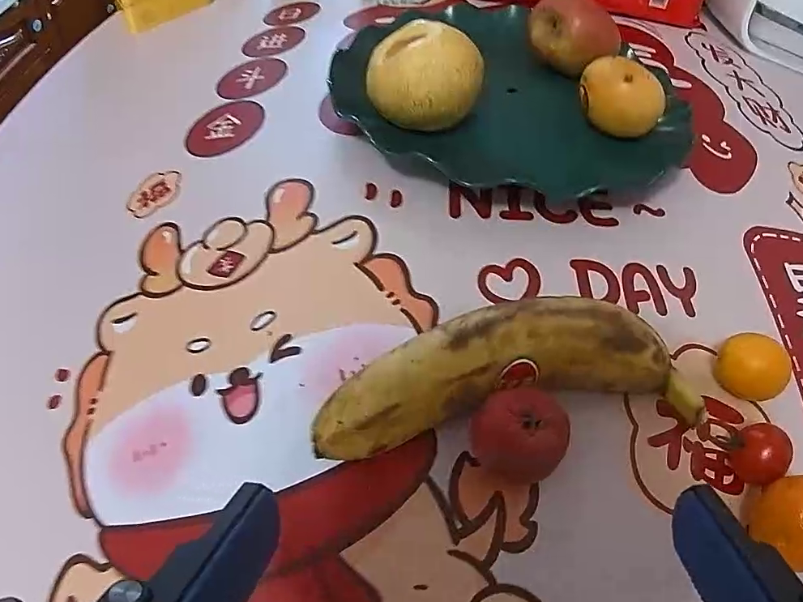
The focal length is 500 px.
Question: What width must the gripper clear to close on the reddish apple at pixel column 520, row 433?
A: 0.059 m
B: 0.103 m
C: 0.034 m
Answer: C

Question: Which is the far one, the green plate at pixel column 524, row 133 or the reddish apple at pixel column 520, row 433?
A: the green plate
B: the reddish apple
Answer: A

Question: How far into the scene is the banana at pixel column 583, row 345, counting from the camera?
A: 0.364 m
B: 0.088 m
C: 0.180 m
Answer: C

